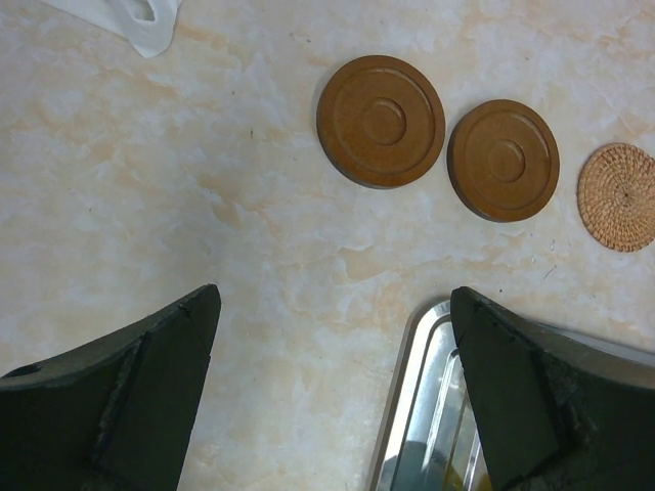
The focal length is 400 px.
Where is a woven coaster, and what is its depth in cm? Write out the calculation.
Pixel: (617, 178)
Edge pixels: (616, 143), (616, 250)
Size in pixels = 250 - 143 = 107 px
Physical size ≈ 10.5 cm
Distance from the camera = focal length * physical size / size in pixels = 400 * 10.5 / 107 = 39.3 cm
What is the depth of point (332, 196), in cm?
32.5
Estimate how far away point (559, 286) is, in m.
0.37
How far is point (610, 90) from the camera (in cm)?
39.5
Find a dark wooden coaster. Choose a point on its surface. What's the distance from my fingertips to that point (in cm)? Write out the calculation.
Where the fingertips would meet: pixel (335, 297), depth ≈ 14.9 cm
Dark wooden coaster: pixel (381, 122), depth ≈ 32.9 cm
Ahead = object depth - fingertip depth = 32.9 - 14.9 = 18.0 cm
Right of the fingertips ≈ 3.9 cm
Down from the fingertips ≈ -12.1 cm
Total distance = sqrt(ahead^2 + right^2 + down^2) = sqrt(18.0^2 + 3.9^2 + (-12.1)^2) = 22.0 cm
